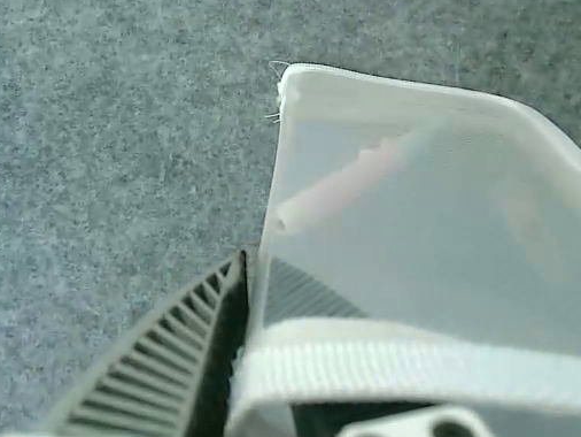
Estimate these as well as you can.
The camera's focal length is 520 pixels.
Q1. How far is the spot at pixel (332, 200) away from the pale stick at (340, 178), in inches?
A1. 0.3 in.

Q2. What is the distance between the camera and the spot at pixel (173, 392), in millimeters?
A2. 70 mm.

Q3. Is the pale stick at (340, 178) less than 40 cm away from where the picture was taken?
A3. Yep.

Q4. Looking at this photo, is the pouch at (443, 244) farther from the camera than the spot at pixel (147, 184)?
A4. Nope.

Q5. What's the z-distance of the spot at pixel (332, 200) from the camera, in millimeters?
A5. 192 mm.

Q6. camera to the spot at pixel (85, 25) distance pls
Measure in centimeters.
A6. 26.6 cm.

